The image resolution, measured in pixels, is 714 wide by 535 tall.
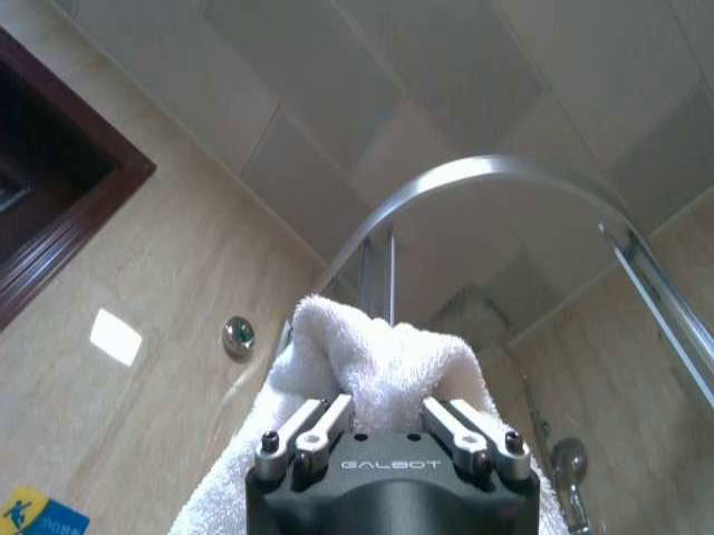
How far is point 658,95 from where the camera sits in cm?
104.7

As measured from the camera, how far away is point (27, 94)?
2.997 feet

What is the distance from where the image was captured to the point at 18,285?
27.72 inches

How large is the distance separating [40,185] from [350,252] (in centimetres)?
81.3

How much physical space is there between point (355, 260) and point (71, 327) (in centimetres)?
63.3

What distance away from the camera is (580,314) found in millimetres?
1339

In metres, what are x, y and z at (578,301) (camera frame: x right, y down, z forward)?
(0.823, 0.073, 1.364)

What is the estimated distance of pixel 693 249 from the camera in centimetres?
112.7

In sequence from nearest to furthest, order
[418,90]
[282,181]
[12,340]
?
1. [12,340]
2. [418,90]
3. [282,181]

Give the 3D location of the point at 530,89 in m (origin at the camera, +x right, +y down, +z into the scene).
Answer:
(0.508, -0.419, 1.079)

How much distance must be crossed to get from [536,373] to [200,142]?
1384mm

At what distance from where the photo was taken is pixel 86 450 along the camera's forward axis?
66.9cm

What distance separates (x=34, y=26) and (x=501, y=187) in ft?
4.708

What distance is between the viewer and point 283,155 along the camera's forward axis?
124.1 centimetres

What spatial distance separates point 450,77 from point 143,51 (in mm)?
956

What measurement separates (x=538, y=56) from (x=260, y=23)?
32.06 inches

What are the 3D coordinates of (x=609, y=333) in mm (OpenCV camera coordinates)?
(843, 148, 1218)

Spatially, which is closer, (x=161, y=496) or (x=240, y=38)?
(x=161, y=496)

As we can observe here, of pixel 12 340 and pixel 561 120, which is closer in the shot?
pixel 12 340

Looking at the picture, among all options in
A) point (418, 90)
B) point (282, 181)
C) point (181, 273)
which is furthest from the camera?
point (282, 181)

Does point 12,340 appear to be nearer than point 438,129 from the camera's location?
Yes

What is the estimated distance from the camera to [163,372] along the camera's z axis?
82.9 cm

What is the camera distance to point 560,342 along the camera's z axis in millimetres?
1357
